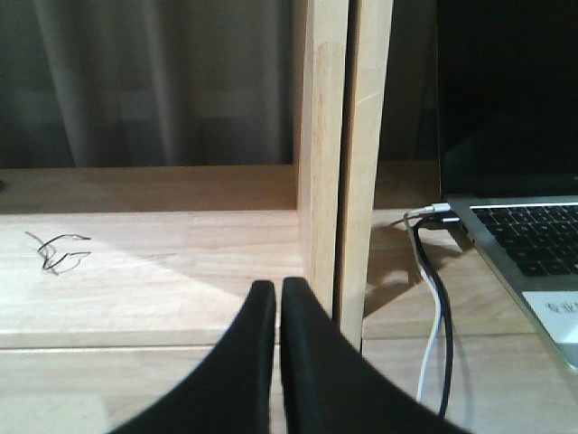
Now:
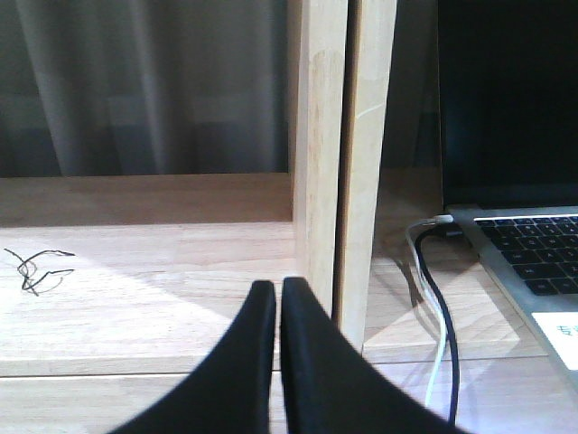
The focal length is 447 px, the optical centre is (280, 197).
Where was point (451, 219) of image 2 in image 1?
[448, 207]
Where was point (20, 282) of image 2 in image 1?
[40, 263]
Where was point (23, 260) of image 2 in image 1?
[42, 243]
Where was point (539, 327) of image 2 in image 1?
[529, 305]
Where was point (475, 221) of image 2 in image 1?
[471, 208]
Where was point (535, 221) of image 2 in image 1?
[528, 209]
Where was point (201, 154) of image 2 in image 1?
[209, 147]
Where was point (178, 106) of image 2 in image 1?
[187, 100]
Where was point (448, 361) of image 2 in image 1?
[443, 337]
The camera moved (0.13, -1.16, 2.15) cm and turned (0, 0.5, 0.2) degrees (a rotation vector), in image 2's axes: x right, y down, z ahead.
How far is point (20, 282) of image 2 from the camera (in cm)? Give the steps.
In image 1: (40, 263)
Lens distortion: small
With the camera's turn undone = (40, 263) rotated by (0, -0.5, -0.2) degrees = (35, 264)
Disparity in y = 264 − 282 = -18 px
Pixels from centre = 264 − 197 = 67 px
Depth = (focal length × move down − pixels from centre × move ahead) / disparity = (447 × (-1.16) − 67 × 2.15) / (-18) = (-518.52 − 144.05) / (-18) = -662.57 / (-18) = 36.8 cm
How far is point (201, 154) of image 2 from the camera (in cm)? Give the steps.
In image 1: (209, 147)
Lens distortion: small
With the camera's turn undone = (209, 147) rotated by (0, -0.5, -0.2) degrees = (205, 147)
Disparity in y = 147 − 154 = -7 px, too small to triangulate
Depth by eye ≈ 64.2 cm
